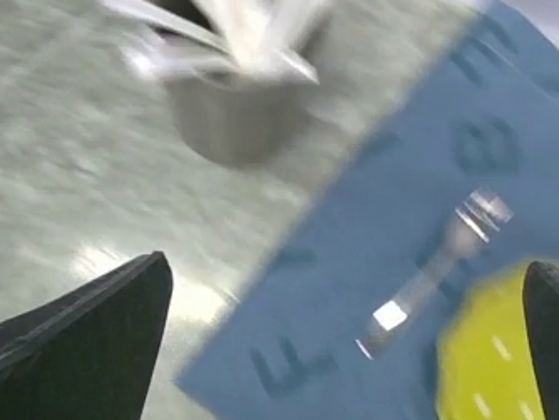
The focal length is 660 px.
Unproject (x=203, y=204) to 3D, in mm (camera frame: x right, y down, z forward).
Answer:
(-58, -4, 524)

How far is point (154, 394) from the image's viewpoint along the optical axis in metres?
0.490

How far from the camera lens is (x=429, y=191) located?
53.0cm

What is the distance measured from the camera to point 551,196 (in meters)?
0.537

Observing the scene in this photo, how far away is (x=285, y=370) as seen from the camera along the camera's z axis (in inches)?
19.35

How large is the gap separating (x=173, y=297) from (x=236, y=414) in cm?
9.8

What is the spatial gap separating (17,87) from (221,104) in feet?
0.687

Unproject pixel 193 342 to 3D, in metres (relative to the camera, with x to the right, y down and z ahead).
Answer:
(-0.062, 0.097, 0.497)

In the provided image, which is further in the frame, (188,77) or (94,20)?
(94,20)

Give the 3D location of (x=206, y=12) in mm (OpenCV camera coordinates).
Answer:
(-44, -121, 406)

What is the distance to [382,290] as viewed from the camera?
1.673ft

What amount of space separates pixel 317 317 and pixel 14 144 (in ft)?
0.869

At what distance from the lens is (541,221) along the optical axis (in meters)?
0.531

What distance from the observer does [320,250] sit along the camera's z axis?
1.683 feet

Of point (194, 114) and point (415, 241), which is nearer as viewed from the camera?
point (194, 114)

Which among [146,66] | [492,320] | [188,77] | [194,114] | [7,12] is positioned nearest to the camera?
[146,66]

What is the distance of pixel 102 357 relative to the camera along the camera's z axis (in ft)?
0.394

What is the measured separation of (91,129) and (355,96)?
0.213 m

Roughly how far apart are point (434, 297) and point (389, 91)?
17.9cm

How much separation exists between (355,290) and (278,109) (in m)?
0.158

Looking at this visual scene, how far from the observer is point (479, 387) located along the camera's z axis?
49.3 cm

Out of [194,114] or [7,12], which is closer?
[194,114]

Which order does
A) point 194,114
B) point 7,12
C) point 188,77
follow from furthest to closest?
point 7,12, point 194,114, point 188,77
